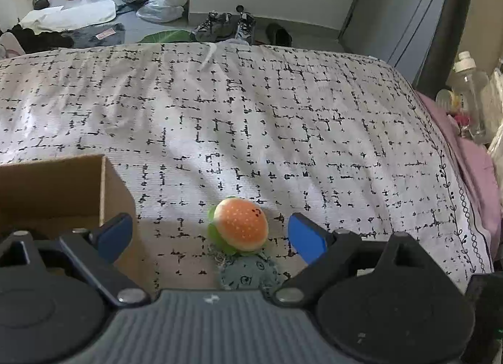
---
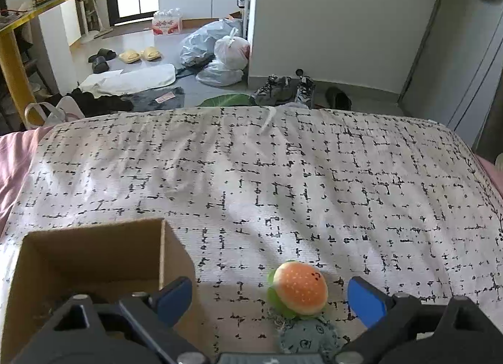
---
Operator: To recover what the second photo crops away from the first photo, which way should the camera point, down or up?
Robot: down
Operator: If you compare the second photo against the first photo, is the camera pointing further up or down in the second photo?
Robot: up
